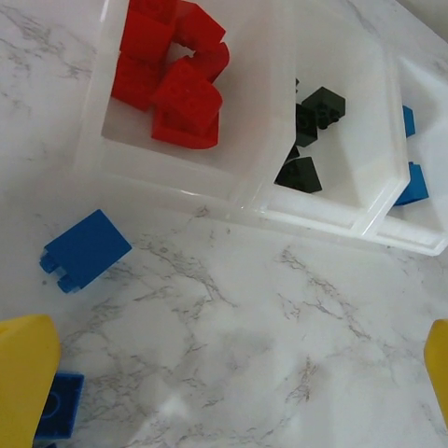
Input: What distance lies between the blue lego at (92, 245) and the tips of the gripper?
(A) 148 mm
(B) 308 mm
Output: A
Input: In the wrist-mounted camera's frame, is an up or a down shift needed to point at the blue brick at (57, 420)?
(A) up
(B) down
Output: B
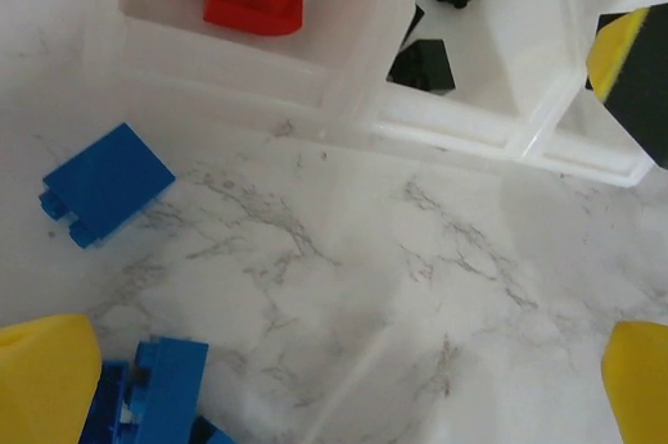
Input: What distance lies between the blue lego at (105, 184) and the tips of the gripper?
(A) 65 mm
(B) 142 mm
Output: B
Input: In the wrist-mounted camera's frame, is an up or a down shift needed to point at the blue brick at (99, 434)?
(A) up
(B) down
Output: B
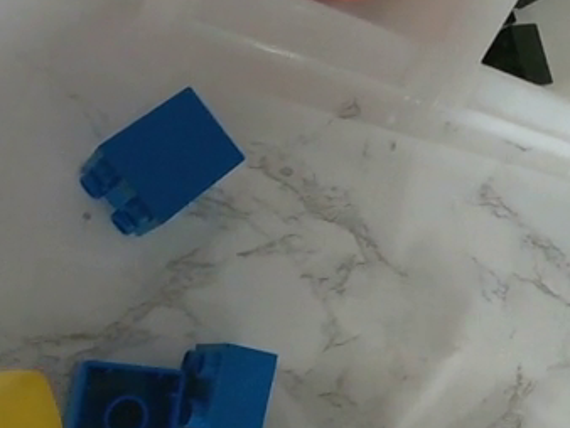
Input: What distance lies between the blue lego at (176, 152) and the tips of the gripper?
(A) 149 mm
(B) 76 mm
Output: A
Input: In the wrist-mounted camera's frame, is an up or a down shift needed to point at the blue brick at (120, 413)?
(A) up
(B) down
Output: B
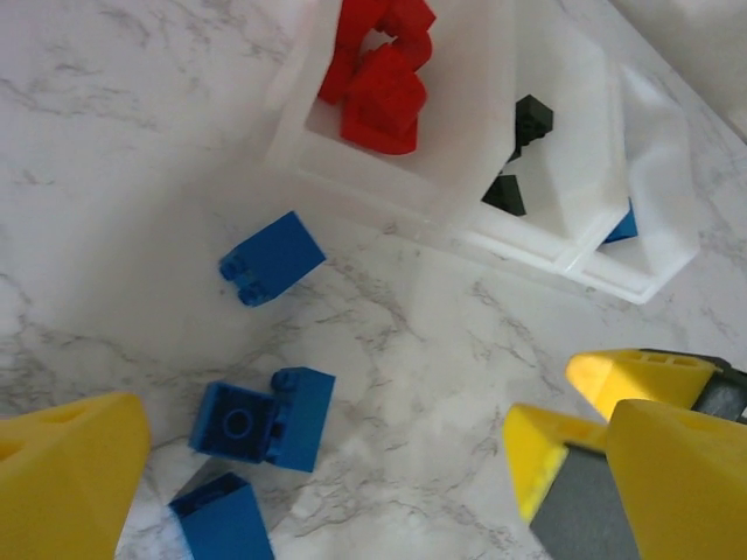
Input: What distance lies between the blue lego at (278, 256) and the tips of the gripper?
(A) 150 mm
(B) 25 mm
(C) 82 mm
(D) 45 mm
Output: A
